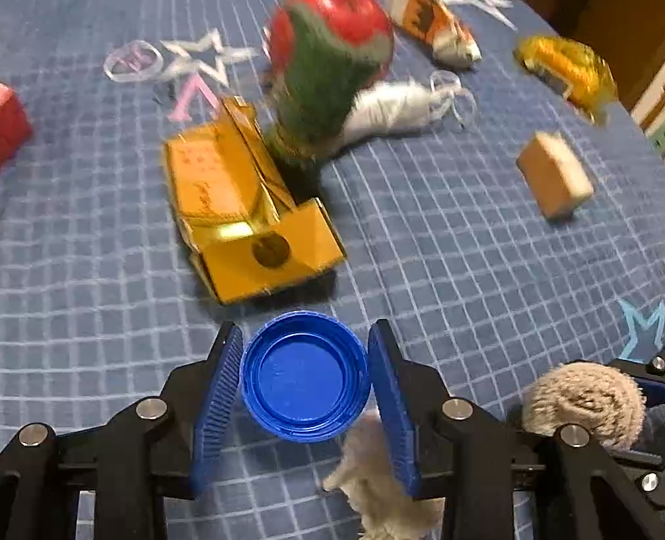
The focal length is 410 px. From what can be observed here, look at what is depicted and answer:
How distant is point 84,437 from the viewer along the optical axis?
7.0 cm

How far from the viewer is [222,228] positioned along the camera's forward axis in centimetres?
15.4

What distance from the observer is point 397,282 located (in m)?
0.183

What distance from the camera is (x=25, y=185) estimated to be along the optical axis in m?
0.172

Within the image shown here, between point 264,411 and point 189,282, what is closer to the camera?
point 264,411

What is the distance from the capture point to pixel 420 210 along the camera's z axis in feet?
0.678

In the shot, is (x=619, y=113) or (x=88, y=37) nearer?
(x=88, y=37)

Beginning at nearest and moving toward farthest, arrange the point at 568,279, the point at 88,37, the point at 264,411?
the point at 264,411
the point at 568,279
the point at 88,37

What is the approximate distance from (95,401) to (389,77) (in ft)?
0.865

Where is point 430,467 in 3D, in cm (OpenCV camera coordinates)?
(1.8, 3.7, 6.8)

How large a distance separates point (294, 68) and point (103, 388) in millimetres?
145

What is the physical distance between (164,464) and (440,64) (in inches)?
12.60

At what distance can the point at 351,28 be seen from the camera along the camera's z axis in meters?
0.190

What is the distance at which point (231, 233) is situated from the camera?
0.153 metres

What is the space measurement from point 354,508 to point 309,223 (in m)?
0.103

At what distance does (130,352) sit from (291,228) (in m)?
0.084

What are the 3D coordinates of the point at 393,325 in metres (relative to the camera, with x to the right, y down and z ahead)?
(0.026, 0.024, 0.173)

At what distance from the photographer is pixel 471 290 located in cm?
18.9

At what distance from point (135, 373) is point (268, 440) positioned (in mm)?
59

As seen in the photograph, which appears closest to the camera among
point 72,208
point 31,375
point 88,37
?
point 31,375

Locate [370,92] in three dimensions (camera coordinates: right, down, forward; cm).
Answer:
(2.2, -9.4, 20.2)

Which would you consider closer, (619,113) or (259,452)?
(259,452)

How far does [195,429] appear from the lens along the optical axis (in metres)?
0.074
